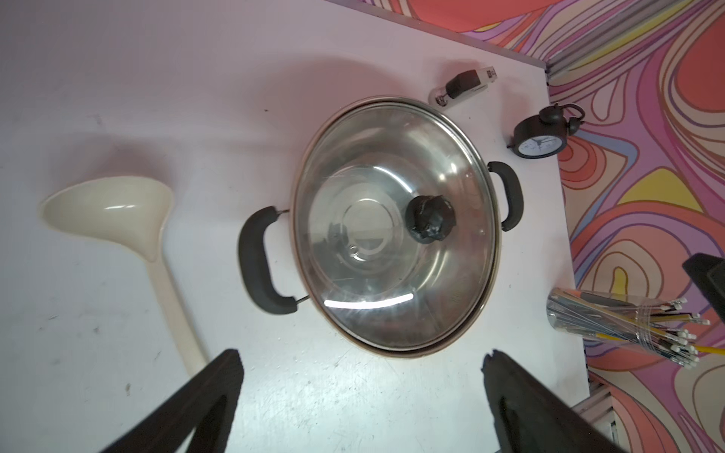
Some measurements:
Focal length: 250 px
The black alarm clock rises 94 mm from the table.
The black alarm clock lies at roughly 463 mm from the camera.
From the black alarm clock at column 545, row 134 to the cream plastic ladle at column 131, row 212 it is 627 mm.
